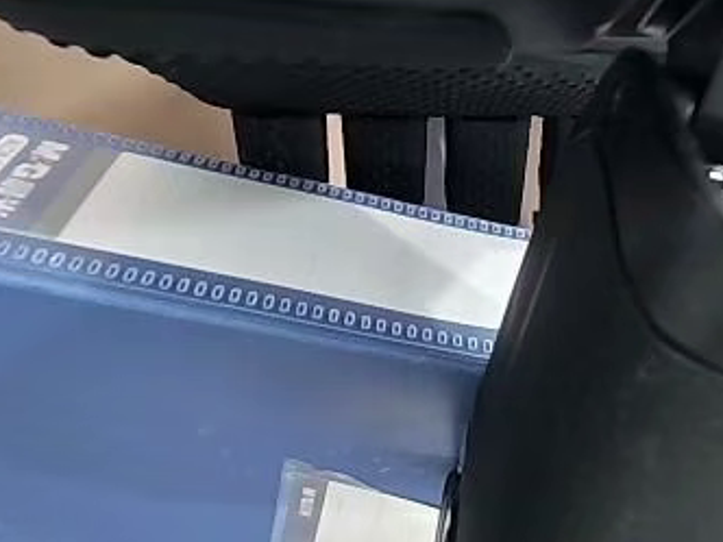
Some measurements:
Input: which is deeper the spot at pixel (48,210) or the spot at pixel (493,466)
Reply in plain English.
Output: Probably the spot at pixel (48,210).
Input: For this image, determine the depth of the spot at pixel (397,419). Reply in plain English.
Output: Looks like 10.0 cm.
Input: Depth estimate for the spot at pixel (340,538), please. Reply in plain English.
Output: Roughly 12.2 cm from the viewpoint.
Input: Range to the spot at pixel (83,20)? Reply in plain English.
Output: Somewhere near 6.3 cm.
